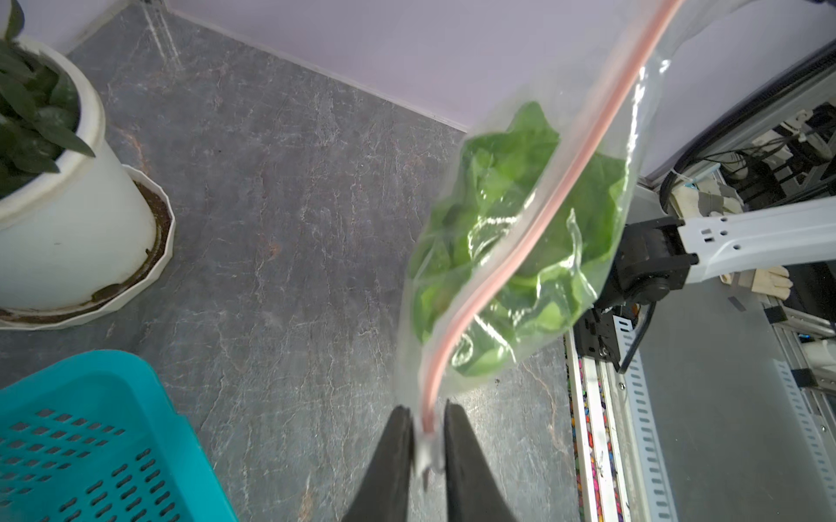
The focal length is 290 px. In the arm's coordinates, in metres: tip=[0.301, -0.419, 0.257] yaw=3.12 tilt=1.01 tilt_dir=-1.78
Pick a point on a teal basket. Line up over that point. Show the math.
Teal basket: at (102, 457)
Where the gripper would land: (353, 430)
Offset right in the picture ~ -0.193 m
Offset up in the picture ~ -0.019 m
Picture right, in the arm's axes = (cos(yaw), sin(yaw)) = (cos(3.12), sin(3.12)) = (-1.000, 0.022)
Picture up, in the arm's axes = (-sin(yaw), cos(yaw)) = (-0.022, -1.000)
Move = offset right * picture right + offset up * picture up = -0.193 * (-1.000, 0.022) + (-0.019) * (-0.022, -1.000) = (0.193, 0.015) m
Target = tip + move = (0.301, -0.419) + (0.193, 0.015) = (0.494, -0.404) m
Length of the move = sqrt(0.193**2 + 0.015**2) = 0.194 m
Lined up before the move (within 0.02 m)? 0.194 >= 0.02, so no
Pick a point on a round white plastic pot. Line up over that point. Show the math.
Round white plastic pot: at (76, 222)
Where the gripper would land: (353, 430)
Offset right in the picture ~ -0.218 m
Offset up in the picture ~ 0.119 m
Picture right, in the arm's axes = (cos(yaw), sin(yaw)) = (cos(3.12), sin(3.12)) = (-1.000, 0.022)
Picture up, in the arm's axes = (-sin(yaw), cos(yaw)) = (-0.022, -1.000)
Move = offset right * picture right + offset up * picture up = -0.218 * (-1.000, 0.022) + 0.119 * (-0.022, -1.000) = (0.215, -0.124) m
Target = tip + move = (0.301, -0.419) + (0.215, -0.124) = (0.516, -0.543) m
Length of the move = sqrt(0.215**2 + (-0.124)**2) = 0.248 m
Lined up before the move (within 0.02 m)? 0.248 >= 0.02, so no
